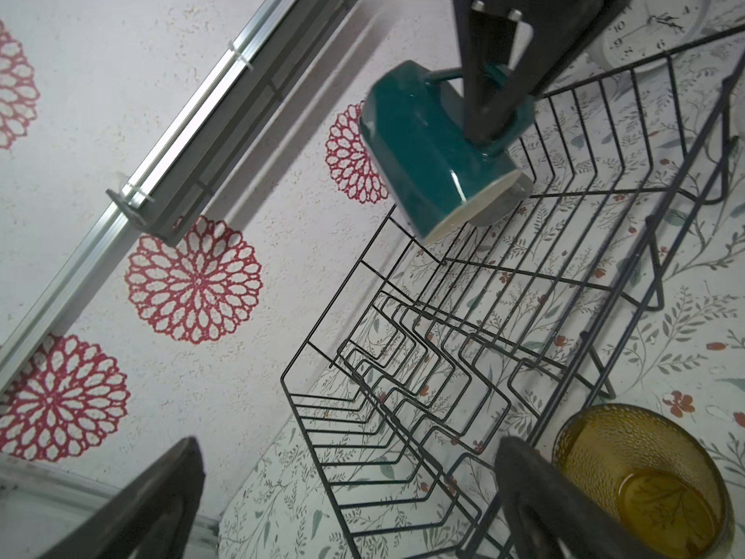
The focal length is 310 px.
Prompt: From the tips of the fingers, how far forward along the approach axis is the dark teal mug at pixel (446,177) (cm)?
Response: Approximately 12.8 cm.

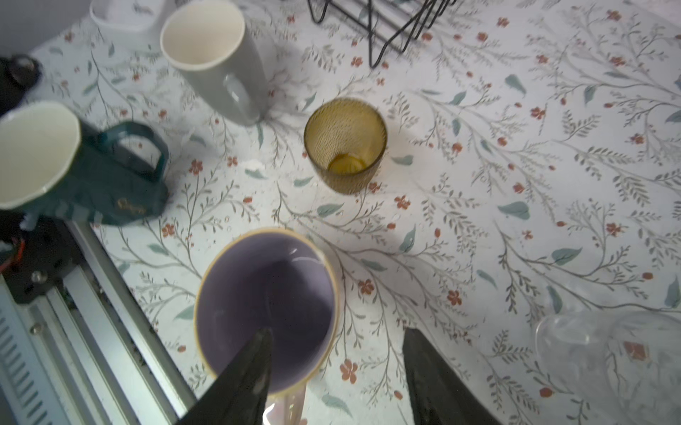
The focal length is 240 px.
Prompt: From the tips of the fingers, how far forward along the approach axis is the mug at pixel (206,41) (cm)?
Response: Approximately 23.3 cm.

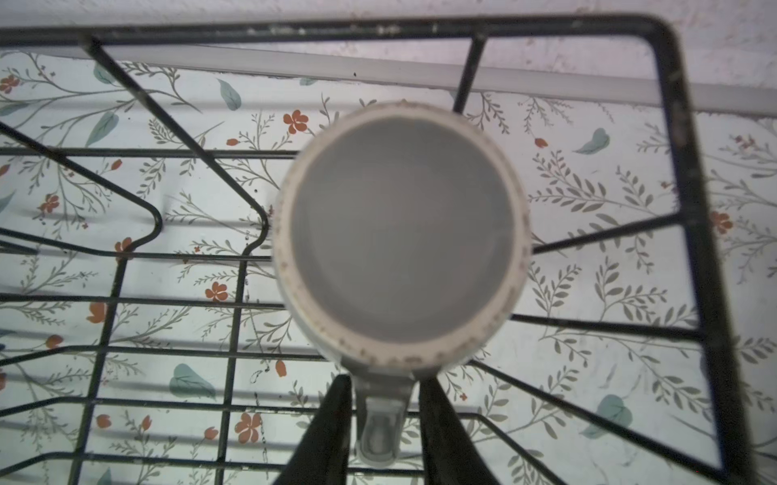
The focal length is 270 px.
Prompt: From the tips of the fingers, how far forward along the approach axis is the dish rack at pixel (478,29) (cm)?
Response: Approximately 2.5 cm.

